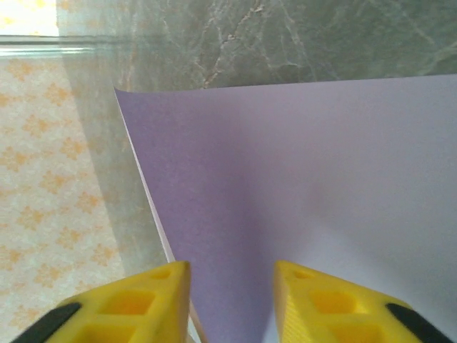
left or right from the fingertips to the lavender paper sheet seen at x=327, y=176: right
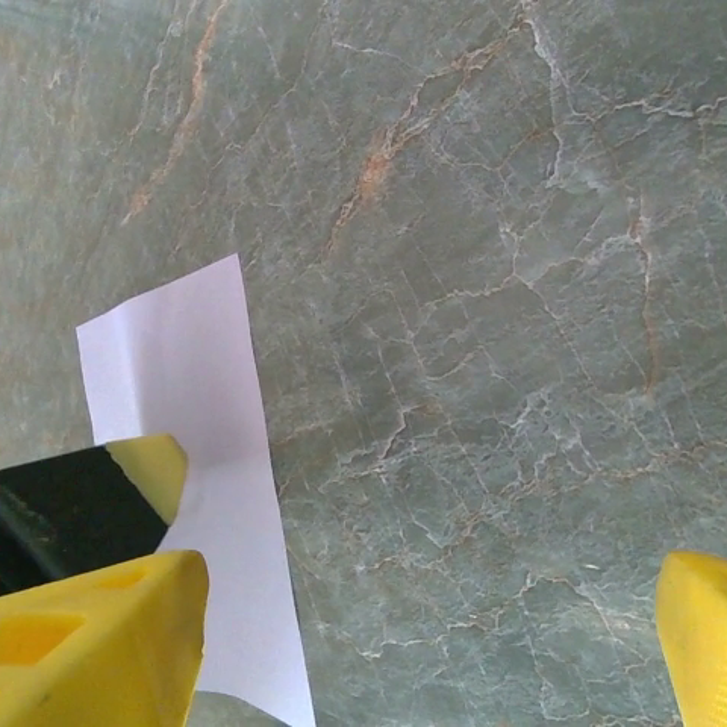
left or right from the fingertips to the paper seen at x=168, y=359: left
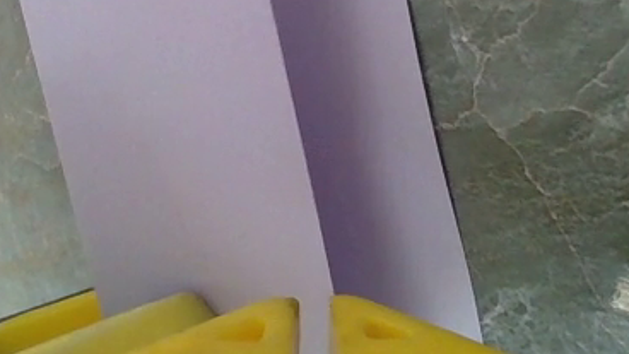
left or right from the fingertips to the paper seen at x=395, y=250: right
